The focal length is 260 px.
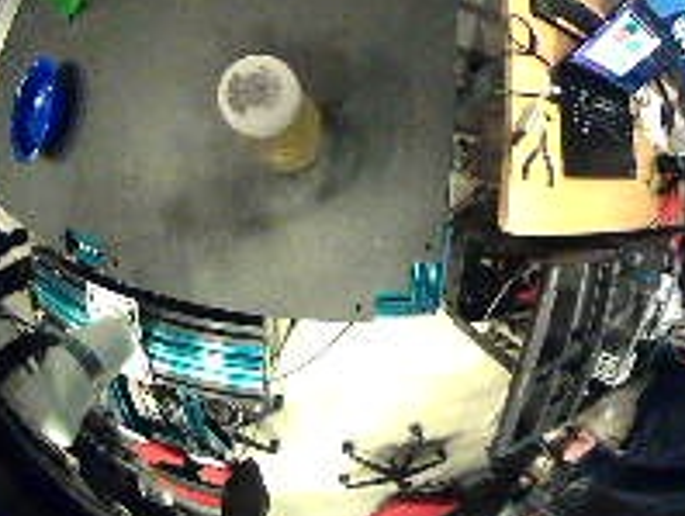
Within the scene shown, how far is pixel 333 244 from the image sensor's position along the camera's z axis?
1.186 ft

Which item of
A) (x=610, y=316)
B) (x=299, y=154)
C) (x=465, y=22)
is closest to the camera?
(x=299, y=154)

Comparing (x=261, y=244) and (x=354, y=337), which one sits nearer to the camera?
(x=261, y=244)

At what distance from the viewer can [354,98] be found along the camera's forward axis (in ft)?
1.028

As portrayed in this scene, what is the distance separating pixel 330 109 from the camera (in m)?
0.314

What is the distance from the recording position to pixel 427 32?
293 mm

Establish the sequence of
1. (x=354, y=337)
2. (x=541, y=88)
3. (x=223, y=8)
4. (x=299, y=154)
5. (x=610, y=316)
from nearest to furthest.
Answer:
1. (x=299, y=154)
2. (x=223, y=8)
3. (x=541, y=88)
4. (x=610, y=316)
5. (x=354, y=337)

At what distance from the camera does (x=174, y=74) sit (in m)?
0.282

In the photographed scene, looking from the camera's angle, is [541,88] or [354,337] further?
[354,337]

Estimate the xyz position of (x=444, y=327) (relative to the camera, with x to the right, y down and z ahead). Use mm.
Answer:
(571, 436, 1539)

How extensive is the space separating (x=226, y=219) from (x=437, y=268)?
0.308 meters

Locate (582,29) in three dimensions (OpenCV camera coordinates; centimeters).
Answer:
(56.9, -48.2, 27.9)

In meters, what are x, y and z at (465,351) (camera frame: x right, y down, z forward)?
(0.727, 0.640, 1.611)

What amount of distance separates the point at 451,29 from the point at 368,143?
25.8 cm

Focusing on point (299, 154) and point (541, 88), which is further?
point (541, 88)

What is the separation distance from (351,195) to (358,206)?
0.66 inches

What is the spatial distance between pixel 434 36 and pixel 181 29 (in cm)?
40.9

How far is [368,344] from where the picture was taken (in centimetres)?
150.0

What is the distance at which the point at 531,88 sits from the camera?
33.0 centimetres

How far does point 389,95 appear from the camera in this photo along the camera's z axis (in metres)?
0.316

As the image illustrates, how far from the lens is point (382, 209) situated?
357mm

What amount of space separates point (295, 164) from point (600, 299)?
2.189ft

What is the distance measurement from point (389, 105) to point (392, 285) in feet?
0.848
